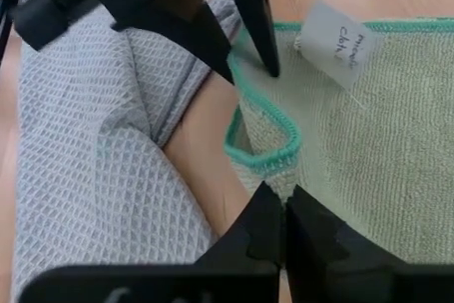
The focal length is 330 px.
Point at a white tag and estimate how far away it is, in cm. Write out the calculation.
Pixel: (336, 45)
Opposite edges: (319, 69), (349, 18)
Size in pixels = sqrt((349 - 319)^2 + (69 - 18)^2) = 59 px
Physical size: about 3.3 cm
Distance from the camera = focal length * physical size / size in pixels = 330 * 3.3 / 59 = 18.5 cm
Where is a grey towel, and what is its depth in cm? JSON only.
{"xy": [108, 210], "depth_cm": 20.0}
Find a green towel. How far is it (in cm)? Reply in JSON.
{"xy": [429, 151], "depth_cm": 15.3}
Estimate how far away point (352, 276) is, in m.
0.052
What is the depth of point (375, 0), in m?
0.206
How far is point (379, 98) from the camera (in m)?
0.171
